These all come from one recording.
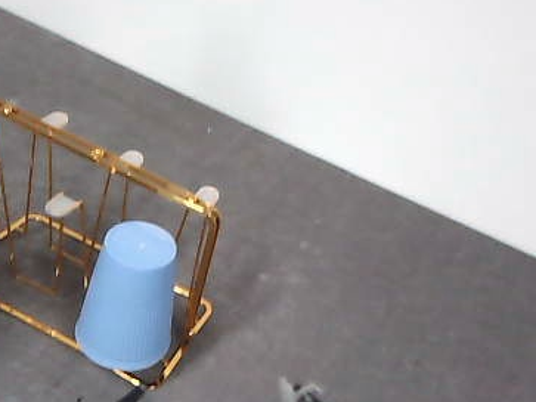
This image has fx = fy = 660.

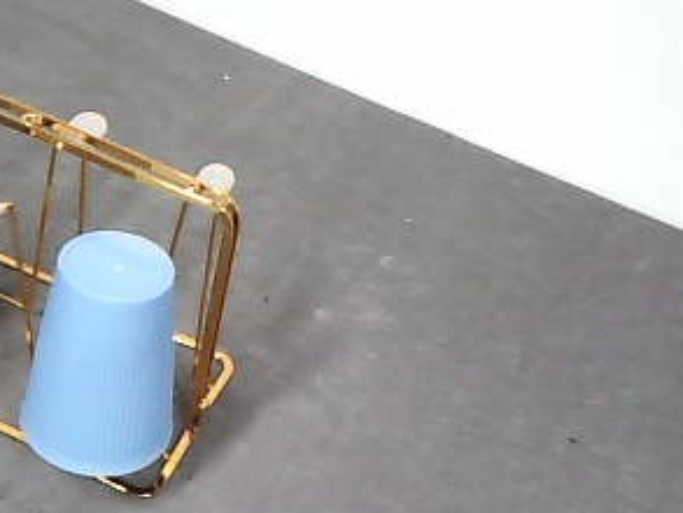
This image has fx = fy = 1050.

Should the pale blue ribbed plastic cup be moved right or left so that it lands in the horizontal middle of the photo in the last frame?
right

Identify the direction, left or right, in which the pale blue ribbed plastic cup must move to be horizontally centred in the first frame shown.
right

